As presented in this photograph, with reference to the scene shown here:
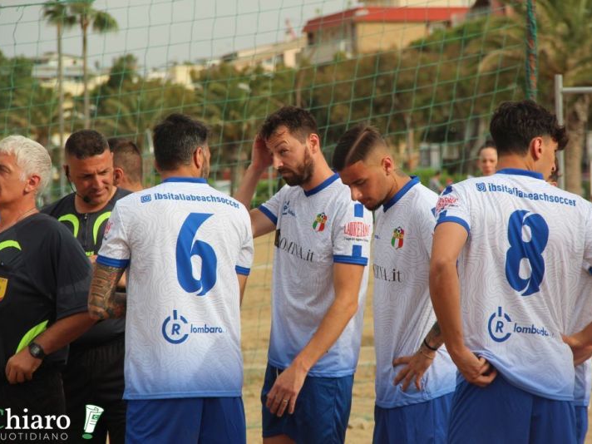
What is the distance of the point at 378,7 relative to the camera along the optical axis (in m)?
17.1

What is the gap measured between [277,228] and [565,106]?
30333mm

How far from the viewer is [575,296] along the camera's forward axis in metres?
6.95

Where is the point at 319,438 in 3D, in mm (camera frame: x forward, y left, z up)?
(8374, -110, -1003)

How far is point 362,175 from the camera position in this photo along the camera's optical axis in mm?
7932

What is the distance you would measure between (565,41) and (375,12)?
44.0m

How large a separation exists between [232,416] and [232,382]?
0.45 ft

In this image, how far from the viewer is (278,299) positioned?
877cm

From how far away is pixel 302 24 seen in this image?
16266 millimetres

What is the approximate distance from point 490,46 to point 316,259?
55.2 meters

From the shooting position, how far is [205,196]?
7335 millimetres

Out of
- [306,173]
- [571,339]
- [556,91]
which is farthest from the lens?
[556,91]

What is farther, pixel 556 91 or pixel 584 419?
pixel 556 91

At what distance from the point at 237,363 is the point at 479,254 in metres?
1.23

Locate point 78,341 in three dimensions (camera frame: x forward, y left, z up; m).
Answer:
(9.32, 1.12, -0.61)

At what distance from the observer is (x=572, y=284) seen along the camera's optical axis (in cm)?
682

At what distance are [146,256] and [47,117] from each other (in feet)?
80.9

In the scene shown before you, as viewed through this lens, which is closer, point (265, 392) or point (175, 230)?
point (175, 230)

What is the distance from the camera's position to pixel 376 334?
319 inches

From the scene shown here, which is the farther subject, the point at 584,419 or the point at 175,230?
the point at 584,419

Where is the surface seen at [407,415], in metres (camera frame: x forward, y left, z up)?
(7.85, -0.48, -0.84)

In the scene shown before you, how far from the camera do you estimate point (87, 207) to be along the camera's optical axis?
31.6 ft

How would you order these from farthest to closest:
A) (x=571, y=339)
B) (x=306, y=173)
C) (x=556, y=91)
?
(x=556, y=91), (x=306, y=173), (x=571, y=339)
